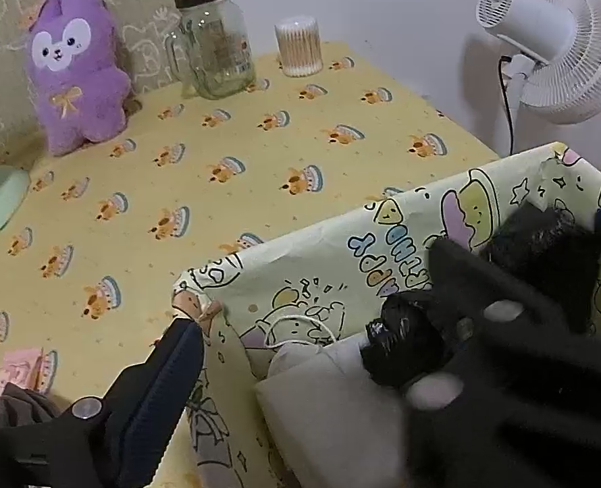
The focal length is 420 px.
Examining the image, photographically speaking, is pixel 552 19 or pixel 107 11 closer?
pixel 107 11

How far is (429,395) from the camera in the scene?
0.06 m

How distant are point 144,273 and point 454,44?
0.70 meters

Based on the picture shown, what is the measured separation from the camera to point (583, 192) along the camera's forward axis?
0.546ft

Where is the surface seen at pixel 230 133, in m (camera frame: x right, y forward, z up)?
(-0.077, 0.435, 0.118)

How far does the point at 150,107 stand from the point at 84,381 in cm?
40.7

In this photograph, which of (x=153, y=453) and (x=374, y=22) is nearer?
(x=153, y=453)

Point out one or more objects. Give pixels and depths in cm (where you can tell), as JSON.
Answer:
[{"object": "plush", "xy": [77, 74], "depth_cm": 43.2}, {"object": "bag", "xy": [405, 337]}, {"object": "table", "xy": [226, 162], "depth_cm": 39.5}, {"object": "white cloth", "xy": [334, 425], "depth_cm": 14.6}]

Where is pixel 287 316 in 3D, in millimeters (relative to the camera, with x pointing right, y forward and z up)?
(-6, 180, -32)

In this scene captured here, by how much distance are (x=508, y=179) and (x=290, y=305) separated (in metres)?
0.12

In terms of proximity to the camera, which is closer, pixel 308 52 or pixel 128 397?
pixel 128 397

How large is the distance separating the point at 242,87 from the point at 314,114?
0.14 m

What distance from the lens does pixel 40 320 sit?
11.34 inches

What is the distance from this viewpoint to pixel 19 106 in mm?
512

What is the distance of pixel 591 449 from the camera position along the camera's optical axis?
0.139 feet

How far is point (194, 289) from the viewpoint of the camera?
15.3 cm

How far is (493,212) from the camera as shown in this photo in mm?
182

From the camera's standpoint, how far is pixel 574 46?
511 millimetres
